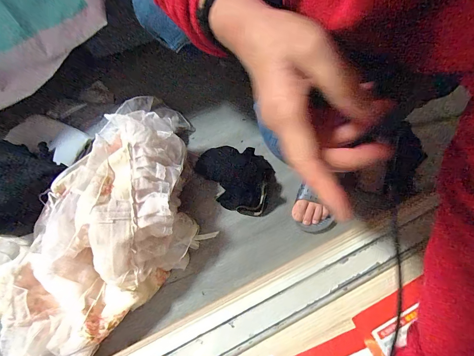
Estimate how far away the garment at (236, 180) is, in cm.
65.0
